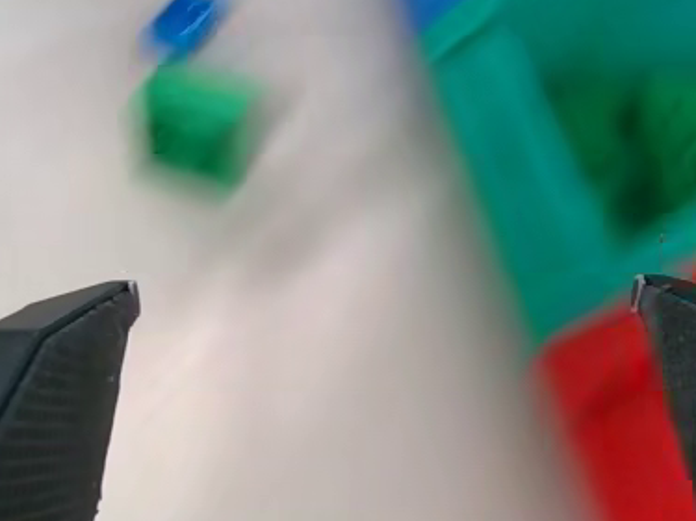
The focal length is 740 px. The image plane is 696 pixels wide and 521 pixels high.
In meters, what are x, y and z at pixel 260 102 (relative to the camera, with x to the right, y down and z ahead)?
(-0.033, -0.059, 0.273)

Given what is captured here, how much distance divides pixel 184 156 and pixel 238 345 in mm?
64

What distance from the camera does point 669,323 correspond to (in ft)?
0.311

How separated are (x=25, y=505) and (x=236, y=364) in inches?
5.57

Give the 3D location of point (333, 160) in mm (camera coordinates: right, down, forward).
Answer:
(-5, -36, 260)

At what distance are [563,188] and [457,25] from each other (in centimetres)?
7.2

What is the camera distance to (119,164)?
0.810ft

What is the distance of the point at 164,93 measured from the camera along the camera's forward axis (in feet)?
0.704

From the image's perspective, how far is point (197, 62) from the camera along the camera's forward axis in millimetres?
279

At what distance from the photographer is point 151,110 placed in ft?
0.718

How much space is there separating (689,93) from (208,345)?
181 millimetres

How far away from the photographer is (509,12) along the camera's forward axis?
0.226m

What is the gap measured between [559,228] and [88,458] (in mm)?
140

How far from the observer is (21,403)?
0.218 ft

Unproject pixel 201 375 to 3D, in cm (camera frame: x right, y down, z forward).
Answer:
(-4.1, 3.2, 20.5)

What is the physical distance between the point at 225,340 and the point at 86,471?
131mm

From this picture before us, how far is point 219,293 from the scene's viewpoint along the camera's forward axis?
22.2 cm

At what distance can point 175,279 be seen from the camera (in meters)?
0.223
